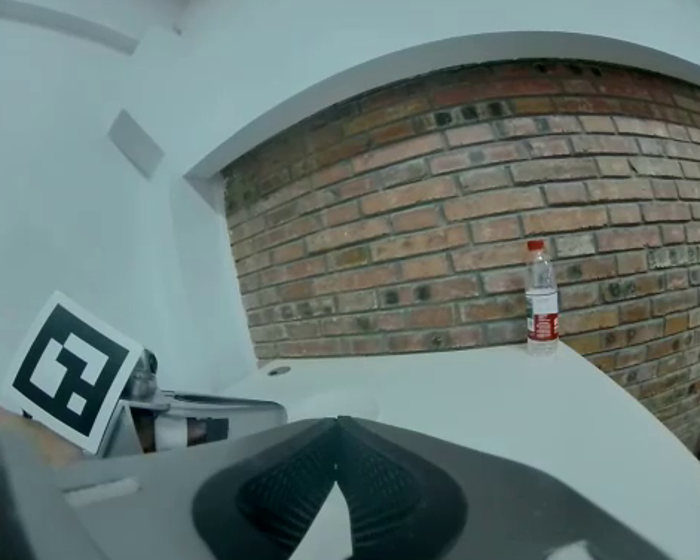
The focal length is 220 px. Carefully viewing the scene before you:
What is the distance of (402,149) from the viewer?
1.749 feet

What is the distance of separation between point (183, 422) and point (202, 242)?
712 millimetres

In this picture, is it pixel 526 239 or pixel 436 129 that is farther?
pixel 436 129

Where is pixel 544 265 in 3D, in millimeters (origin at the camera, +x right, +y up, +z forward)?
(374, 41, 363)

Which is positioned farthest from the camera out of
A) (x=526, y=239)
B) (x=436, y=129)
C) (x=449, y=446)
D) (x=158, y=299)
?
(x=158, y=299)

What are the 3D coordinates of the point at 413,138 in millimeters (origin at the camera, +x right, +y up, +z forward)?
(159, 355, 521)

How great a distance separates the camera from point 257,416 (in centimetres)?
14.0

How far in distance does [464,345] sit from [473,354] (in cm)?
3.9

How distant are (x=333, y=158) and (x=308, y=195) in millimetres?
124

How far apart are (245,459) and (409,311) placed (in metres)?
0.52

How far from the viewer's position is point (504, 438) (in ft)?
0.65

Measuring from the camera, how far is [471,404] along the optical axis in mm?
284

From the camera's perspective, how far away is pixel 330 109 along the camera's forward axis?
588 millimetres

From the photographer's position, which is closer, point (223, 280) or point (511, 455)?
point (511, 455)

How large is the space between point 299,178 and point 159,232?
0.48m

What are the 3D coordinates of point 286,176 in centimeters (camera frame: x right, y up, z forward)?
(-19.0, 32.1, 65.3)

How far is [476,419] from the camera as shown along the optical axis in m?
0.25

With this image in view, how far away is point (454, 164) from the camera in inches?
19.41

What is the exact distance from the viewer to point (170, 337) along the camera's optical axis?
581mm

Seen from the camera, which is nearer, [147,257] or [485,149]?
[485,149]

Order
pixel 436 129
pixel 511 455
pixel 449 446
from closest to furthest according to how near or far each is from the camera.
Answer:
pixel 449 446, pixel 511 455, pixel 436 129

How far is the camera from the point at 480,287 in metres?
0.48

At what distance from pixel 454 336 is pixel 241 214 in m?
0.75
